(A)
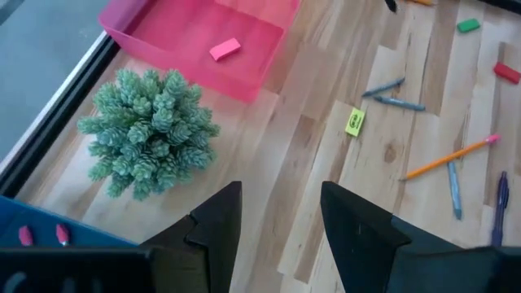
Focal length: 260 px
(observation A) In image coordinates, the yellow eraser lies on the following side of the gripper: right.
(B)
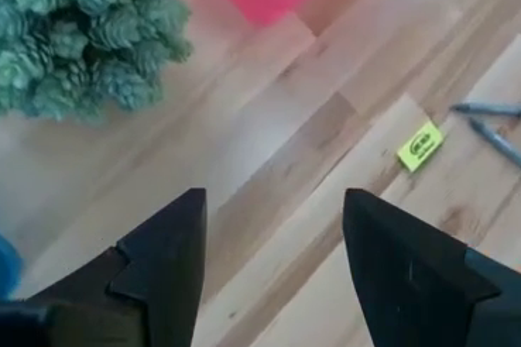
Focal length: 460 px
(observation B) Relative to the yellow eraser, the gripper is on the left.
